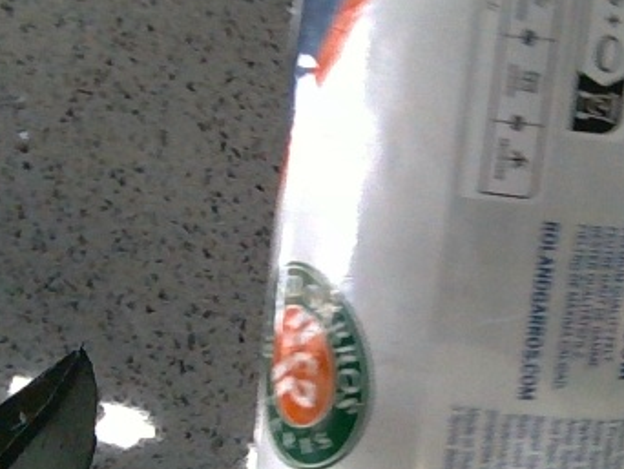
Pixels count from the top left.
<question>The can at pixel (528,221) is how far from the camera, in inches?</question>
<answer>about 3.2 inches</answer>
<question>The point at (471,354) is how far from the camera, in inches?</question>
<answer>about 3.3 inches</answer>
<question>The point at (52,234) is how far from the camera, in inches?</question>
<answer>about 8.2 inches</answer>
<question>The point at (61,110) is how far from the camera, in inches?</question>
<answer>about 8.0 inches</answer>
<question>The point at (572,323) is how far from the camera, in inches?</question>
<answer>about 3.3 inches</answer>
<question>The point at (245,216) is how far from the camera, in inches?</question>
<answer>about 7.3 inches</answer>
